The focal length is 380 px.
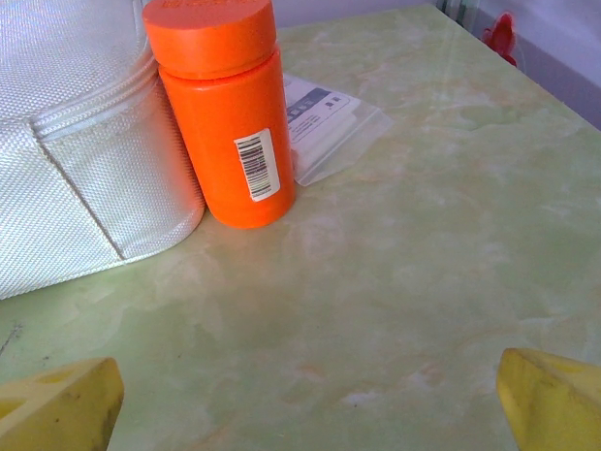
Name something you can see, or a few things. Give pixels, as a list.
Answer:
- clear packet (328, 122)

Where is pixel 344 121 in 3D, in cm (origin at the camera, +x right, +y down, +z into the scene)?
(2.9, -6.9, 25.1)

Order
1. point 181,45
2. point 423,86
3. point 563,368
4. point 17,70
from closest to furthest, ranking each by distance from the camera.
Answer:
point 563,368
point 181,45
point 17,70
point 423,86

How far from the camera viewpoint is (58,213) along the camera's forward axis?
16.3 cm

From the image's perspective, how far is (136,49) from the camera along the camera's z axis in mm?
161

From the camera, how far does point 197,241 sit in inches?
8.18

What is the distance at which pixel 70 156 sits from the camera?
15.0 cm

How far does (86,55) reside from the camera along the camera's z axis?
161 mm

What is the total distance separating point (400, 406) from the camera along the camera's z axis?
0.482ft

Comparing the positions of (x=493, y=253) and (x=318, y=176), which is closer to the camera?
(x=493, y=253)

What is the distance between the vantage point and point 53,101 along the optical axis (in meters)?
0.143

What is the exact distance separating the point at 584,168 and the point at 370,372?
186 mm

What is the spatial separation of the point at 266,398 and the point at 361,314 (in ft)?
0.181

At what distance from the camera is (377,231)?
0.205 m

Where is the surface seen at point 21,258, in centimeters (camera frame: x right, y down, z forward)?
(-12.8, 1.5, 17.2)

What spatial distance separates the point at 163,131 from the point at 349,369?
13.1 cm

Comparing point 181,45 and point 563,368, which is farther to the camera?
point 181,45

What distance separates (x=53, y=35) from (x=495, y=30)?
404 millimetres
